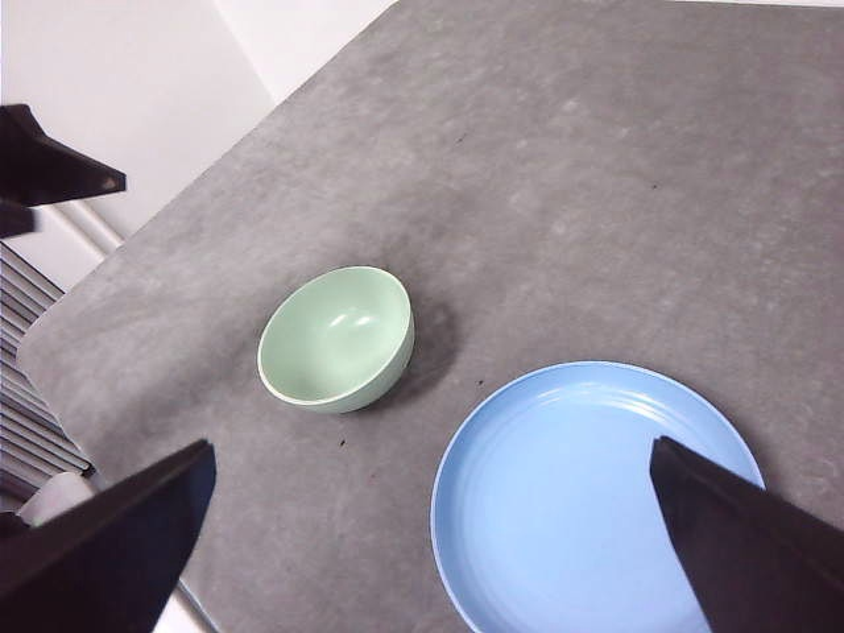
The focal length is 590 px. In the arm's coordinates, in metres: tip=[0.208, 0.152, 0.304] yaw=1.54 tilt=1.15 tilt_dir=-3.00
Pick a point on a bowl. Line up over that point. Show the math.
Bowl: at (336, 338)
Going straight down, the gripper lands: below the image
Error right in the image ≈ -0.194 m
Error up in the image ≈ 0.302 m
Image right, in the arm's axes = (cos(yaw), sin(yaw)) = (cos(1.54), sin(1.54)) = (0.031, 1.000)
Image up, in the arm's axes = (-sin(yaw), cos(yaw)) = (-1.000, 0.031)
Move = error right * image right + error up * image up = -0.194 * (0.031, 1.000) + 0.302 * (-1.000, 0.031) = (-0.308, -0.185) m
New position = tip + move = (0.208, 0.152) + (-0.308, -0.185) = (-0.100, -0.033) m
Distance to move = sqrt((-0.308)^2 + (-0.185)^2) = 0.359 m
Lined up before moving (within 0.02 m)? 0.359 >= 0.02, so no
